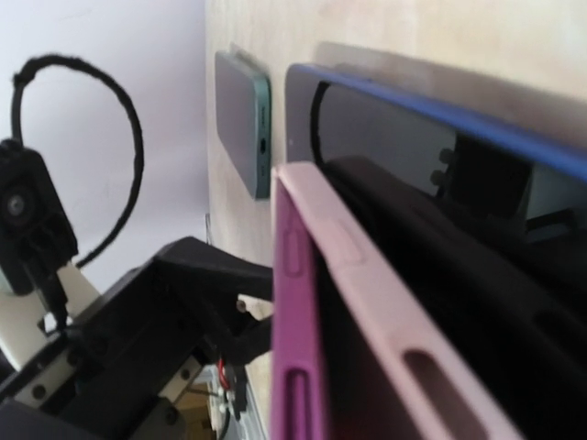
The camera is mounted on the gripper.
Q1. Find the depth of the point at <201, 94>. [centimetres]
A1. Looks like 59.0 centimetres.

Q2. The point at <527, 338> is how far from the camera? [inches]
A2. The depth is 2.4 inches.

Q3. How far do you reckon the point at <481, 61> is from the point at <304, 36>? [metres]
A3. About 0.109 metres, straight-line.

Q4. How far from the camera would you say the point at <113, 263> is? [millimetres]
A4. Its depth is about 675 millimetres.

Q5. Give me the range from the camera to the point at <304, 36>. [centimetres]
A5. I'd say 17.4 centimetres.

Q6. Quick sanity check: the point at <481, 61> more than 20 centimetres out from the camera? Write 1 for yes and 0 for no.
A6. 0

